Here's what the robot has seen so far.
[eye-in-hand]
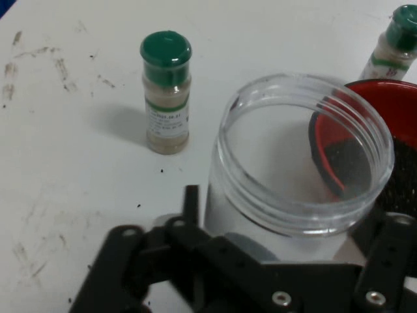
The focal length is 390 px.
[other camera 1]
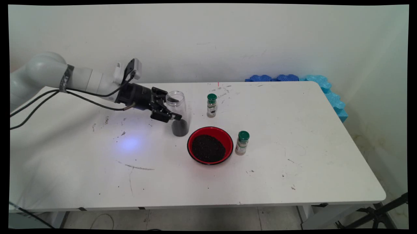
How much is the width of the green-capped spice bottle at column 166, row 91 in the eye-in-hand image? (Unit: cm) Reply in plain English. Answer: From the image, the width of the green-capped spice bottle at column 166, row 91 in the eye-in-hand image is estimated at 3.4 centimetres.
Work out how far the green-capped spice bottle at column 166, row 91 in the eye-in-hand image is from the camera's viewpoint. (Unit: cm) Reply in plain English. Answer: From where the picture was taken, the green-capped spice bottle at column 166, row 91 in the eye-in-hand image is about 29.1 centimetres away.
